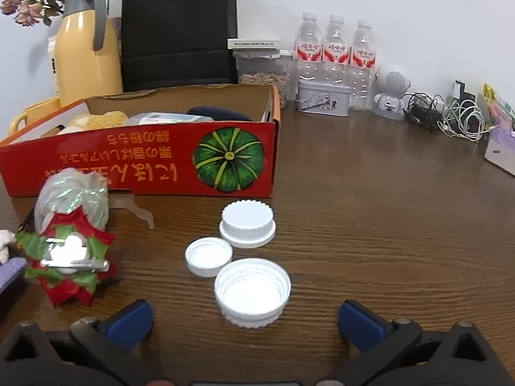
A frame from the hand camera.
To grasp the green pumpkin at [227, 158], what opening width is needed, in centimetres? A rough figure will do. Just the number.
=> 6
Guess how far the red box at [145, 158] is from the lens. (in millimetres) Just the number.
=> 234
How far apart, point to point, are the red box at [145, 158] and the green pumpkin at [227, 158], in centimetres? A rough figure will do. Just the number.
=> 7
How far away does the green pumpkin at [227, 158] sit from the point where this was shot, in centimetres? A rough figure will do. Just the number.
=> 23
